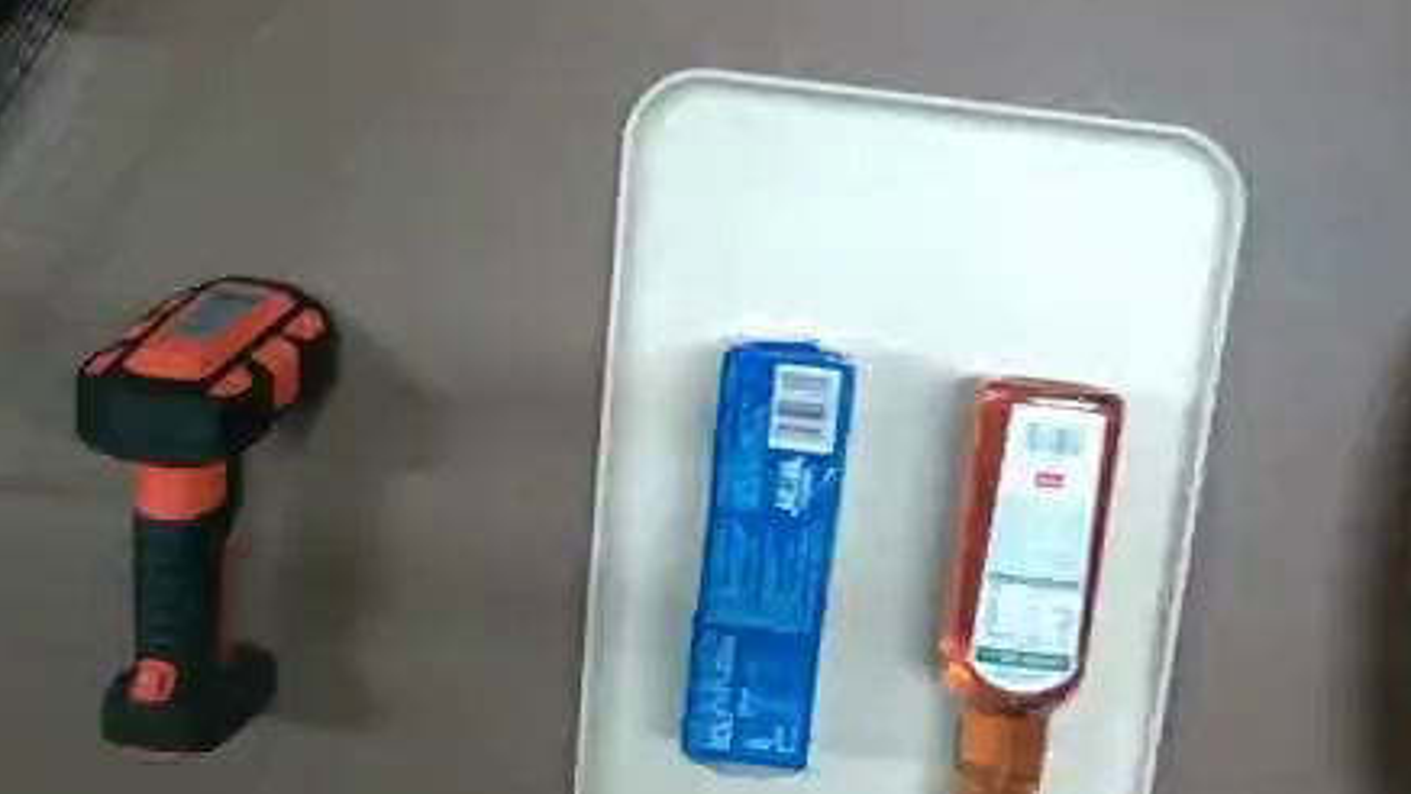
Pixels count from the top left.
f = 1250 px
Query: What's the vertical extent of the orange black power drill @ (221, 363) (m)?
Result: 0.091 metres.
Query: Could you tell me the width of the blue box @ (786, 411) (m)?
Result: 0.053 metres.
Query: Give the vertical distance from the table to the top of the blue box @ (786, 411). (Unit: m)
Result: 0.058 metres.
